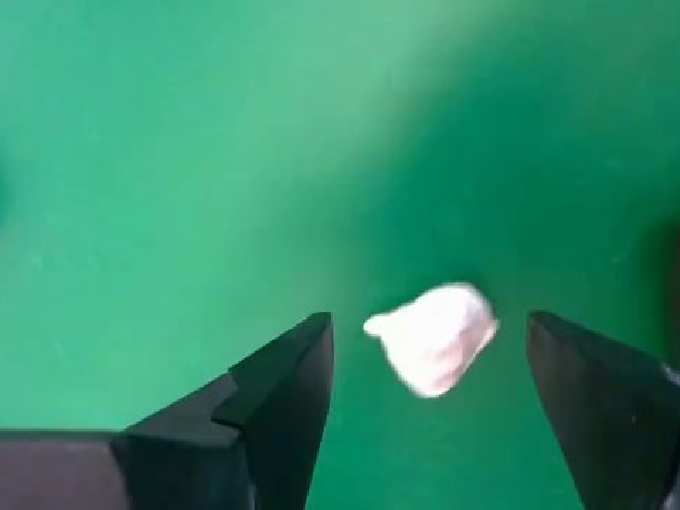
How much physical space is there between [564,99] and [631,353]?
82 millimetres

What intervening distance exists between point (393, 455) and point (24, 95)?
0.181m

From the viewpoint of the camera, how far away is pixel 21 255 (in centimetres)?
18.3

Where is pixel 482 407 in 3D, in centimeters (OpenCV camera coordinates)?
(5.2, 5.5, 16.1)

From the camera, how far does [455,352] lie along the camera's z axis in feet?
0.423

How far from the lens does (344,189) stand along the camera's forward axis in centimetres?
14.8

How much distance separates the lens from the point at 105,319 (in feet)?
0.603

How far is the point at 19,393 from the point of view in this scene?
0.205 metres

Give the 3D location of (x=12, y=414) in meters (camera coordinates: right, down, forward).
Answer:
(-0.140, 0.068, 0.209)

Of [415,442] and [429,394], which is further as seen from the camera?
[415,442]

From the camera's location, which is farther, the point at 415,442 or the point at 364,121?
the point at 415,442

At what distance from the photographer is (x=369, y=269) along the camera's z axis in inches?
6.09

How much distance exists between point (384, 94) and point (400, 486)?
0.483 ft

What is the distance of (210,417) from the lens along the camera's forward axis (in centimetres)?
6.3

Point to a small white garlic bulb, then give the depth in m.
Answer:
(434, 337), 0.129 m

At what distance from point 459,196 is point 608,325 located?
0.066m

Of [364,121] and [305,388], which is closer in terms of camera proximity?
[305,388]

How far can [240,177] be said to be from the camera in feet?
0.508
